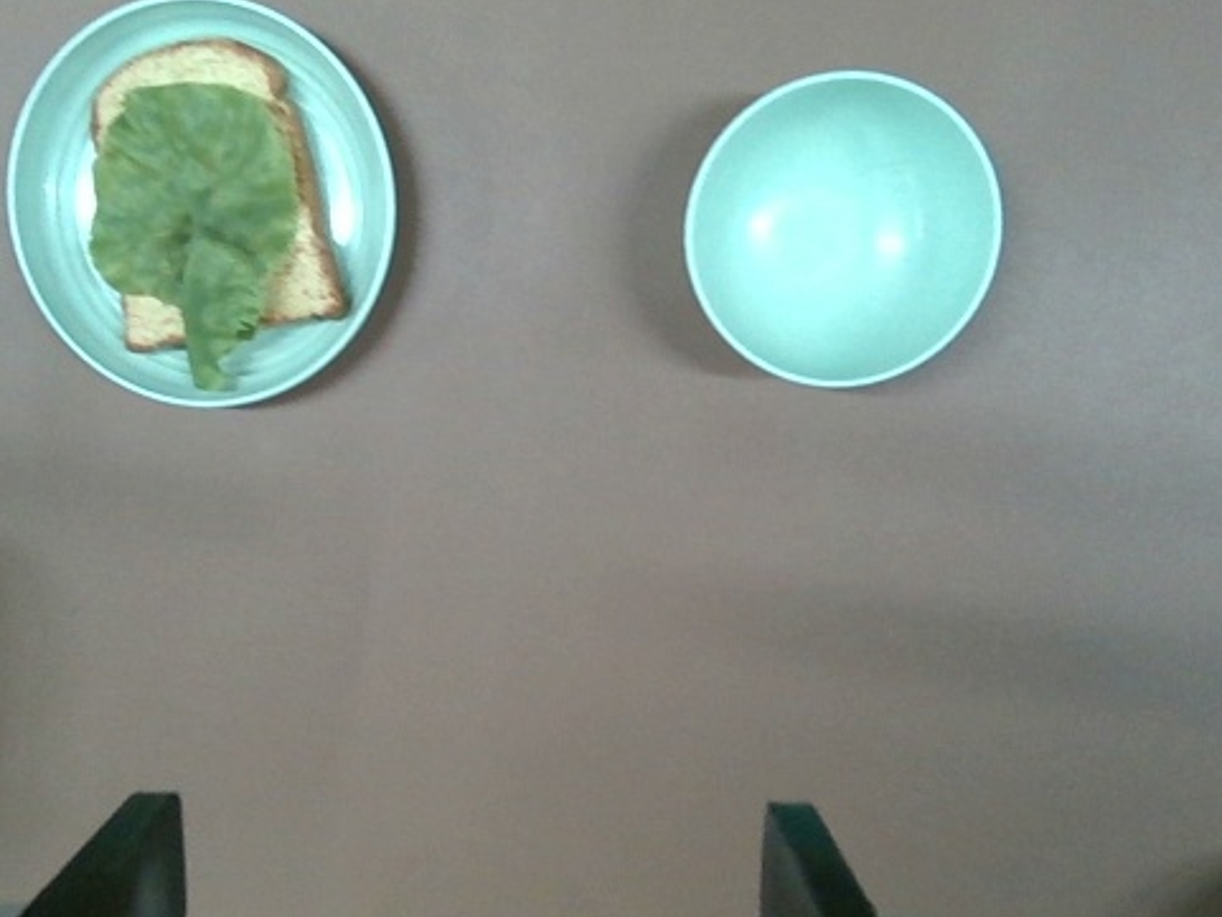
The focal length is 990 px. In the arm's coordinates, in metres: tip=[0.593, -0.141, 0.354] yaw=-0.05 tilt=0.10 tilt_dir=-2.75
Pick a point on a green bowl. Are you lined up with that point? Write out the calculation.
Green bowl: pixel (847, 204)
Spot straight below the gripper: (578, 513)
Offset right in the image ~ 0.132 m
Offset up in the image ~ 0.151 m
Image right, in the arm's axes = (cos(yaw), sin(yaw)) = (cos(-0.05), sin(-0.05)) = (0.999, -0.050)
Image up, in the arm's axes = (-sin(yaw), cos(yaw)) = (0.050, 0.999)
Move = offset right * image right + offset up * image up = 0.132 * (0.999, -0.050) + 0.151 * (0.050, 0.999) = (0.139, 0.144) m
New position = tip + move = (0.593, -0.141) + (0.139, 0.144) = (0.732, 0.003) m
Distance to move = sqrt(0.139**2 + 0.144**2) = 0.200 m
Lined up (within 0.02 m)? 0.200 >= 0.02, so no
